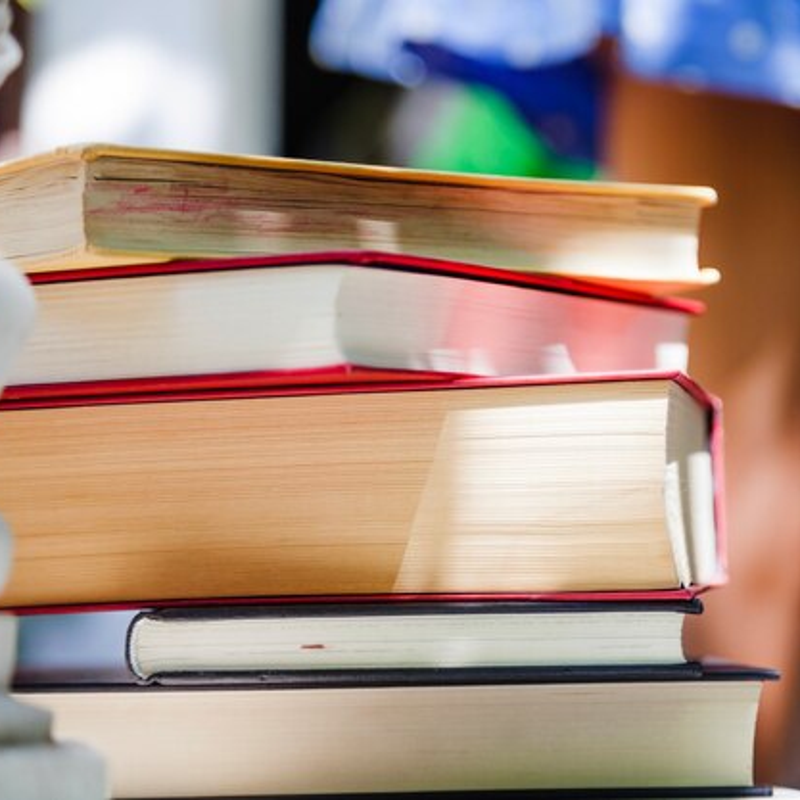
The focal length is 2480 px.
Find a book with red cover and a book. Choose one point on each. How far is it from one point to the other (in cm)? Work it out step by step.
Book with red cover: at (359, 494), depth ≈ 69.3 cm
Book: at (334, 323), depth ≈ 66.3 cm
Difference in the image plane ≈ 4.7 cm
Depth difference = 69.3 − 66.3 = 3.0 cm
Distance = √(difference in the image plane² + depth difference²) = √(4.7² + 3.0²) = 5.6 cm
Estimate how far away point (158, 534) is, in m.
0.70
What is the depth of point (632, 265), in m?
0.74
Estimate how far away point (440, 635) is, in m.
0.68
